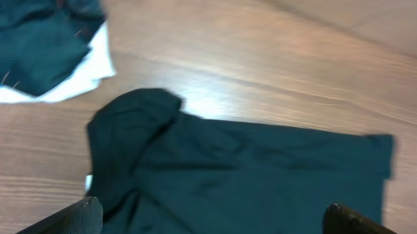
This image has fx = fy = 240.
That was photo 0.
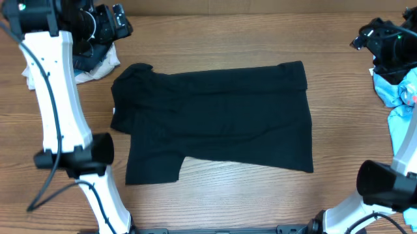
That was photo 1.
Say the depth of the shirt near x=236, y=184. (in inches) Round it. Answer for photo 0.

17

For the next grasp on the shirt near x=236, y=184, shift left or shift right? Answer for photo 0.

right

